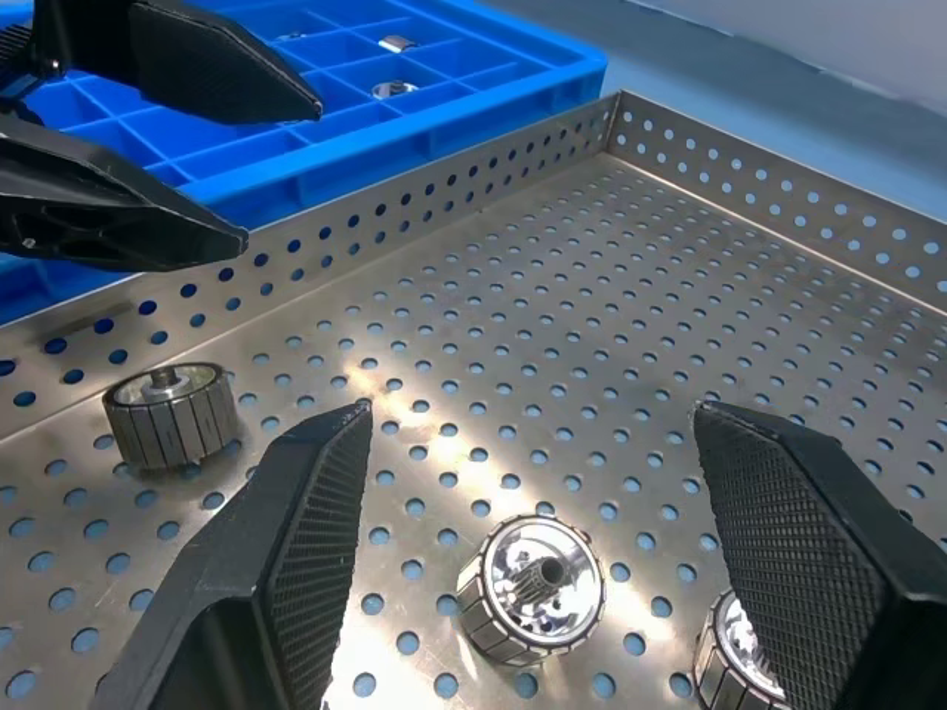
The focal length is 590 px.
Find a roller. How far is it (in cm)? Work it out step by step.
Position in the image: (530, 587)
Edge pixels: (476, 648), (586, 537)
Span in pixels = √((586 − 476)² + (648 − 537)²) = 156 px
Physical span ≈ 4.6 cm
Distance from the camera = focal length × physical span ÷ span in pixels = 590 × 4.6 ÷ 156 = 17.4 cm
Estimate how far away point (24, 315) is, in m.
0.200
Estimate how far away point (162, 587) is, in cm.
6.0
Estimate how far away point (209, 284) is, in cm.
24.0
